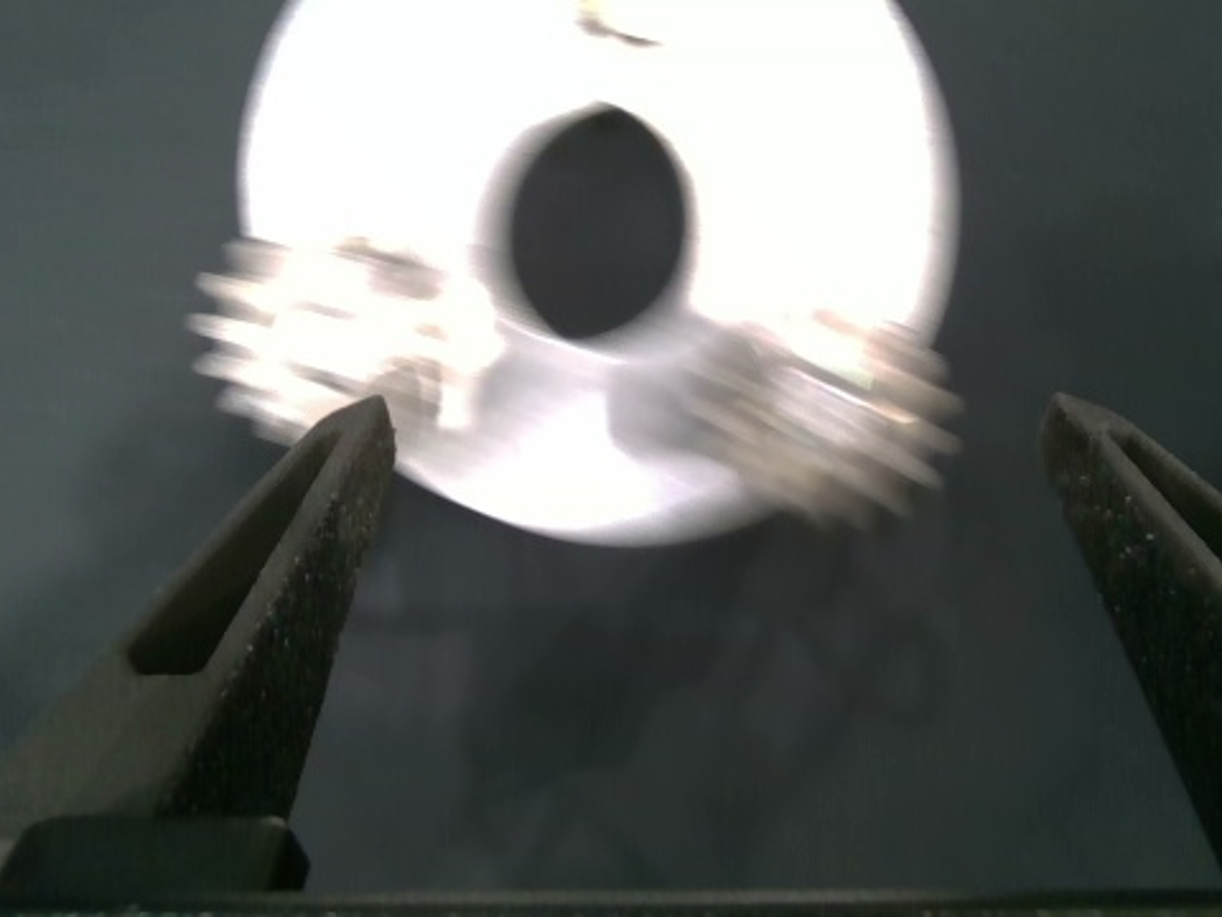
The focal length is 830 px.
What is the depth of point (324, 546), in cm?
9.8
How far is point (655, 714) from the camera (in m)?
0.22
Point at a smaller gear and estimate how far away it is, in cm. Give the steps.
Pixel: (823, 408)
Edges: (771, 498), (897, 328)
Size in pixels = √((897 - 771)² + (498 - 328)²) = 212 px
Actual size ≈ 4.7 cm
Distance = focal length × actual size / size in pixels = 830 × 4.7 / 212 = 18.4 cm
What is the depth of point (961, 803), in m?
0.23
